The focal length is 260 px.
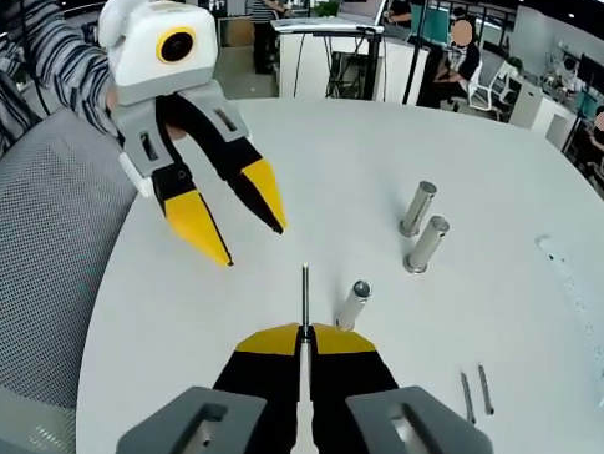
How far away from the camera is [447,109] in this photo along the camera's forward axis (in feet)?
6.81

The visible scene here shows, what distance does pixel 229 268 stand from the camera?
0.792ft

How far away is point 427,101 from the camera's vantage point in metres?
1.99

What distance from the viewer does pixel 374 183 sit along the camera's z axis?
0.34 meters

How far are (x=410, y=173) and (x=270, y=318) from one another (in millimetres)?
288

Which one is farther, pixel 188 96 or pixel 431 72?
pixel 431 72

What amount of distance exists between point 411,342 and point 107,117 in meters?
0.32

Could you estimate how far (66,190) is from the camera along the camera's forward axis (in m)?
0.21

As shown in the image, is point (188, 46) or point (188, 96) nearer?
point (188, 46)

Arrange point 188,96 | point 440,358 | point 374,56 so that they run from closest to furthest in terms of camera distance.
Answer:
point 188,96
point 440,358
point 374,56

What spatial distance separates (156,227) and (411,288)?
10.99 inches

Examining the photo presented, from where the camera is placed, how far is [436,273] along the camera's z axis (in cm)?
24.9

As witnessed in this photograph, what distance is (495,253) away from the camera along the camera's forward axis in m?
0.27

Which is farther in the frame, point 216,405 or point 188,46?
point 188,46

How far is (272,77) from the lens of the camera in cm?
297.8

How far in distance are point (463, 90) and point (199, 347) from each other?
2594mm

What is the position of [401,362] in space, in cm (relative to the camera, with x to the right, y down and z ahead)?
(8.3, 11.3, 18.8)

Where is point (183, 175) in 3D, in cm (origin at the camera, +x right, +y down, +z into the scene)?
(-7.0, -3.0, 14.2)

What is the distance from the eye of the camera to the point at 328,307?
22.2cm

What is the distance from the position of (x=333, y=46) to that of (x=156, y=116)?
2007 mm

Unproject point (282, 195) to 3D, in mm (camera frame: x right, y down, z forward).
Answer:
(-24, -38, 316)

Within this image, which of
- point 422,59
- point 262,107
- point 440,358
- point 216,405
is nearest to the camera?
point 216,405

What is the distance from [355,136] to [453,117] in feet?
1.16
